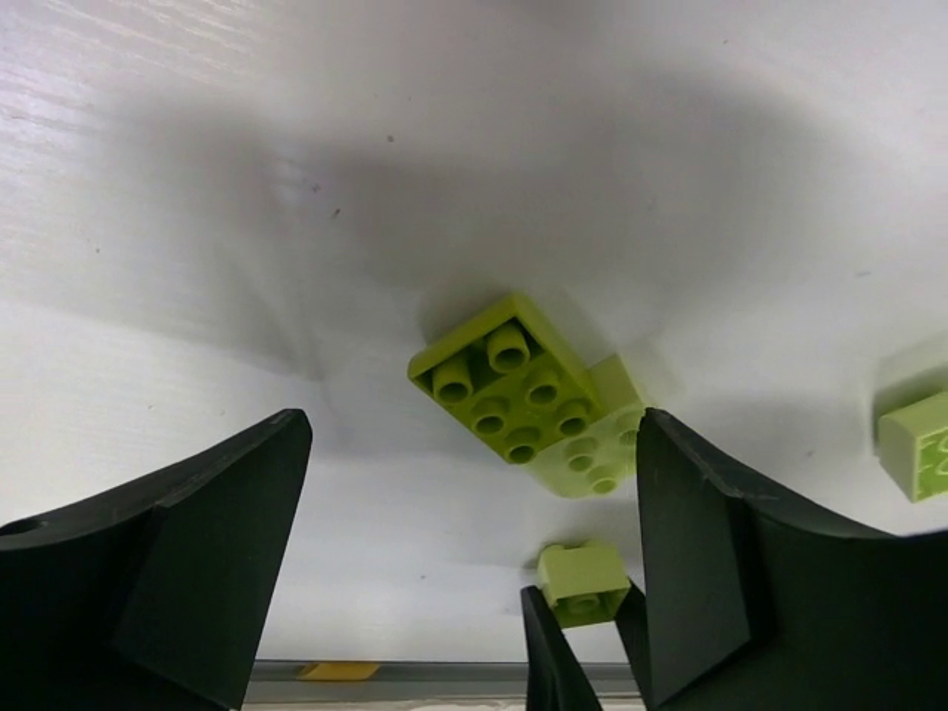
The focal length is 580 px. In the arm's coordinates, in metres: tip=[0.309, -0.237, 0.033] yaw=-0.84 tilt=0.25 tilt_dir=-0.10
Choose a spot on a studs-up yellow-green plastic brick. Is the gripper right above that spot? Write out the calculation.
Studs-up yellow-green plastic brick: pixel (505, 374)
Spot straight below the gripper: (449, 421)
Error right in the picture ≈ 0.013 m
Error up in the picture ≈ 0.016 m
Picture right, in the arm's axes = (cos(yaw), sin(yaw)) = (cos(-0.84), sin(-0.84)) = (0.667, -0.745)
Picture up, in the arm's axes = (-sin(yaw), cos(yaw)) = (0.745, 0.667)
Move = error right * picture right + error up * picture up = 0.013 * (0.667, -0.745) + 0.016 * (0.745, 0.667) = (0.021, 0.001) m
Target = tip + move = (0.309, -0.237) + (0.021, 0.001) = (0.330, -0.236) m
Distance to move = sqrt(0.021^2 + 0.001^2) = 0.021 m
Lined up (within 0.02 m)? 0.021 >= 0.02, so no
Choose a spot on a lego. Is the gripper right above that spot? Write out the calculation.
Lego: pixel (584, 581)
Spot straight below the gripper: (449, 421)
Error right in the picture ≈ 0.051 m
Error up in the picture ≈ -0.102 m
Picture right, in the arm's axes = (cos(yaw), sin(yaw)) = (cos(-0.84), sin(-0.84)) = (0.667, -0.745)
Picture up, in the arm's axes = (-sin(yaw), cos(yaw)) = (0.745, 0.667)
Move = error right * picture right + error up * picture up = 0.051 * (0.667, -0.745) + (-0.102) * (0.745, 0.667) = (-0.042, -0.106) m
Target = tip + move = (0.309, -0.237) + (-0.042, -0.106) = (0.267, -0.343) m
Distance to move = sqrt((-0.042)^2 + (-0.106)^2) = 0.114 m
Lined up (within 0.02 m)? 0.114 >= 0.02, so no
